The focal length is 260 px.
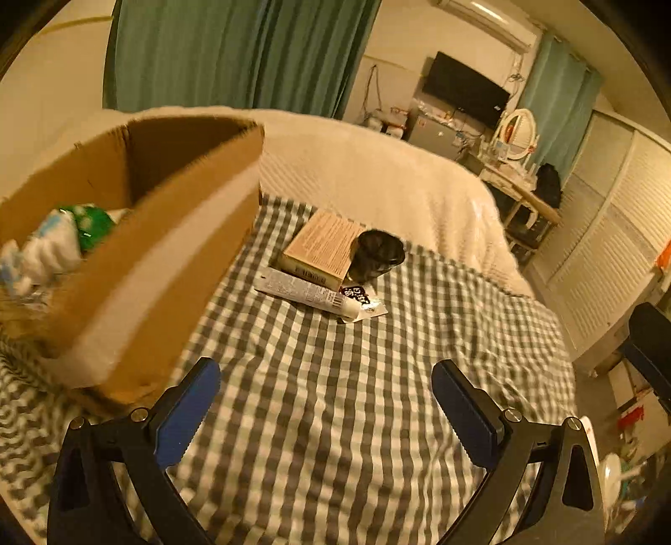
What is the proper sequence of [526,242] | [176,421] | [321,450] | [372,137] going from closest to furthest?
1. [176,421]
2. [321,450]
3. [372,137]
4. [526,242]

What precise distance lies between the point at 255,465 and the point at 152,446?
14.3cm

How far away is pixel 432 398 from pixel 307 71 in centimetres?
239.7

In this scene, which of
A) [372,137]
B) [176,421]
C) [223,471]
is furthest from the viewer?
[372,137]

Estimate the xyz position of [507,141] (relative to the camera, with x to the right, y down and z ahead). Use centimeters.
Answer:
(156.8, -126.3, 154.8)

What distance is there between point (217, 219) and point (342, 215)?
23.1 centimetres

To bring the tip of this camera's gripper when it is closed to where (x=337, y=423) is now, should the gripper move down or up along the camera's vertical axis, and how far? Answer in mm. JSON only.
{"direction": "down", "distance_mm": 80}

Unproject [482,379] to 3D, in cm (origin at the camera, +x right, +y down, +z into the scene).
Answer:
(18.7, 11.0, 25.3)

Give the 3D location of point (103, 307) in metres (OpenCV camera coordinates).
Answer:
(-0.095, 0.009, 0.080)

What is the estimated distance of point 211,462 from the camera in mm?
148

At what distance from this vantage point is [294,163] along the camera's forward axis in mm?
406

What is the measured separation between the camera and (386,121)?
4.975 ft

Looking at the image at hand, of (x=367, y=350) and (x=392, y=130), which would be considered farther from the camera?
(x=392, y=130)

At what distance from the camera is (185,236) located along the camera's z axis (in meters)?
0.142

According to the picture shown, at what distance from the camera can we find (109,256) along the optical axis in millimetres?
79

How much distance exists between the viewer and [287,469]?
163 mm

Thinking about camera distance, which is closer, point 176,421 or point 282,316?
point 176,421

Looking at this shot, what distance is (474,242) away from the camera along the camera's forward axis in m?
0.426

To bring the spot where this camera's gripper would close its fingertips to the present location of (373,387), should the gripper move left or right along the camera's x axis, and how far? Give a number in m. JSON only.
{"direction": "right", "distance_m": 0.045}

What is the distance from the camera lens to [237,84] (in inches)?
60.52

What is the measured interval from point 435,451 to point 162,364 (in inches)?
9.46

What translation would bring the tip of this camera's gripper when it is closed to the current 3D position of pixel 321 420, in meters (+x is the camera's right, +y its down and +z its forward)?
(-0.004, 0.077, 0.066)

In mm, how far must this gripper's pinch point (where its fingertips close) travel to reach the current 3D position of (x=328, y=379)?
109

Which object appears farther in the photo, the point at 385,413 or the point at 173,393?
the point at 385,413

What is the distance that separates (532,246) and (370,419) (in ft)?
6.514

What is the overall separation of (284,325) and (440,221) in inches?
13.95

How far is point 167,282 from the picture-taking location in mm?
133
